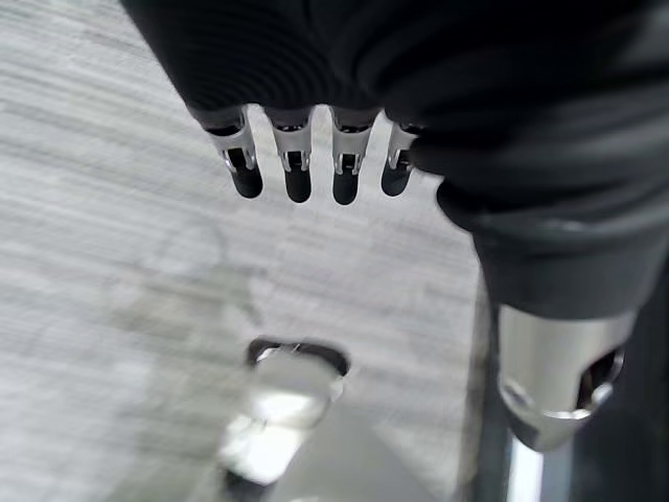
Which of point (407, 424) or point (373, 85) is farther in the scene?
point (407, 424)

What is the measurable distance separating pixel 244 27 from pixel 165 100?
0.695 m

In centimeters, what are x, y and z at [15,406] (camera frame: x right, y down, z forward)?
(-49.9, 20.8, 49.4)

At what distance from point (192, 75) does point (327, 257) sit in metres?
0.568

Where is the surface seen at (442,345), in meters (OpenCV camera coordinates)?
(0.209, 0.158, 0.683)

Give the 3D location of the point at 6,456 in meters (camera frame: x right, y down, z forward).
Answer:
(-0.504, 0.281, 0.481)

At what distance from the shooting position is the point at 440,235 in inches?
28.37

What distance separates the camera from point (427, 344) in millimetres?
674

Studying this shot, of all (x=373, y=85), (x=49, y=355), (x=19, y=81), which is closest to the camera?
(x=373, y=85)

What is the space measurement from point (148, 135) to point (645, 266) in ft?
2.386

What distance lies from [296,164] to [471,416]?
2.222 feet

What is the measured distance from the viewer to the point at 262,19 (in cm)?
6.2

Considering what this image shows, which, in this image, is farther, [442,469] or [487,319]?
[487,319]

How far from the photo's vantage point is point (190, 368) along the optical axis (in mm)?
561

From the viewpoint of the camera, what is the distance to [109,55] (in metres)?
0.612

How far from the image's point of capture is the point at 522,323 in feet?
0.224

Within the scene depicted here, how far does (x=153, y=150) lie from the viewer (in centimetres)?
60.2

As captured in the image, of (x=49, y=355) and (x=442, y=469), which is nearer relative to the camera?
(x=49, y=355)

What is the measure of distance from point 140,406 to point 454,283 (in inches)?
24.68

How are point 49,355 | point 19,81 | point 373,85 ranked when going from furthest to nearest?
1. point 19,81
2. point 49,355
3. point 373,85

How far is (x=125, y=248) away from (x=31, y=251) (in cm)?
13.7

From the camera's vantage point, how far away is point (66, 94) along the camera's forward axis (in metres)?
0.582

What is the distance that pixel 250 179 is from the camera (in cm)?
17.9
